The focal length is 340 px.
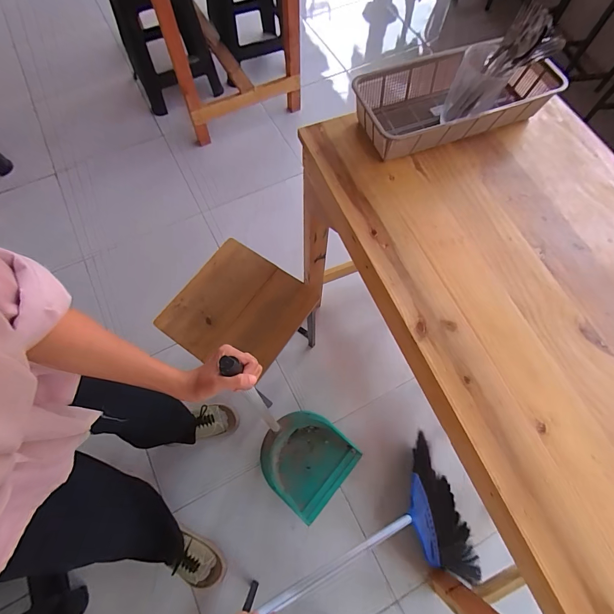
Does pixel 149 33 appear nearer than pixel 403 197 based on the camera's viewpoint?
No

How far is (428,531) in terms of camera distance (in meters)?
0.938

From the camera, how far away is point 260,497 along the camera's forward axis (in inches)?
40.18

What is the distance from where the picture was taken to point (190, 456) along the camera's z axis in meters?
1.056

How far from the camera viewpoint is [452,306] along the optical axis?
19.41 inches

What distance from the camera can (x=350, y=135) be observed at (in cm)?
60.9

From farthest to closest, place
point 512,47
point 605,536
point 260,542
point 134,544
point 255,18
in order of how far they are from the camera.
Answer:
1. point 255,18
2. point 260,542
3. point 134,544
4. point 512,47
5. point 605,536

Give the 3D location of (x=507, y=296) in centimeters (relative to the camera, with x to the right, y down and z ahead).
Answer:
(29.0, -1.5, 49.9)

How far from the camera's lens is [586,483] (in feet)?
1.350

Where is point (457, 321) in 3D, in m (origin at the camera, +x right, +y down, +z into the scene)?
(0.211, 0.020, 0.483)

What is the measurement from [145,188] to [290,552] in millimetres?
1519

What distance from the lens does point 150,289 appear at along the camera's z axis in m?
1.417

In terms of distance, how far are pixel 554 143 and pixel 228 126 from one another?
140.5 centimetres

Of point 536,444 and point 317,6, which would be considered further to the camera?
point 317,6

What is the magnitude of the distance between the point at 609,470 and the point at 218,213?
1374mm

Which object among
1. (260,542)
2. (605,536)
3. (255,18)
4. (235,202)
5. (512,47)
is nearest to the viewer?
(605,536)

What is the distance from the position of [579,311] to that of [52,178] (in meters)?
1.931

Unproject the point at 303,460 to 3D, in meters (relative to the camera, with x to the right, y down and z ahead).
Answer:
(-0.011, 0.457, 1.024)

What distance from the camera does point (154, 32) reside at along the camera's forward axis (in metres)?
1.468

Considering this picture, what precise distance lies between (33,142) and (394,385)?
6.442 ft

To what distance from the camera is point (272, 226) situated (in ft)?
4.749

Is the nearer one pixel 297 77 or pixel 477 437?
pixel 477 437

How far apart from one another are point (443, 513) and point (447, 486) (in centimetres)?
8.0
